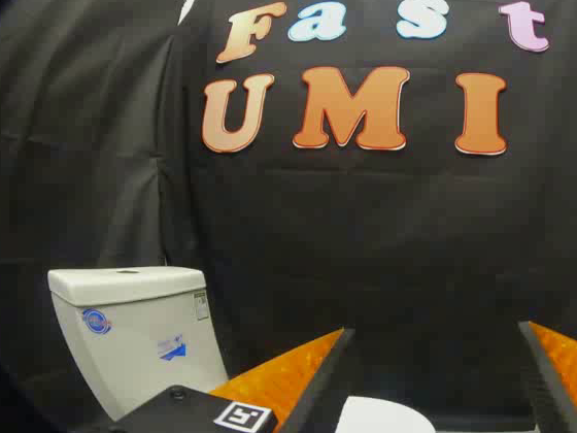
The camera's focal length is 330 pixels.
Prompt: Pixel x=547, y=196 and pixel x=361, y=47: which is further from the camera?
Response: Pixel x=361, y=47 is farther.

Prompt: What's nearer the camera in this picture, pixel x=437, y=224 or pixel x=311, y=187?
Response: Pixel x=437, y=224 sits closer.

Prompt: Say whether pixel x=530, y=50 is located less than 390 mm from the camera that shot this. (Y/N)
Response: N

Prompt: Which is closer to the camera if you compare pixel x=284, y=277 and pixel x=404, y=136?
Response: pixel x=404, y=136

Prompt: Distance from pixel x=311, y=187 to pixel x=547, y=196 in millimetres? No need to be exact.
Response: It comes to 911 mm.

Prompt: Estimate, in the real 3D scene, the distance from pixel x=404, y=136 to pixel x=361, y=47. (Unit: millimetres) No need to be exact.
Response: Close to 517 mm.

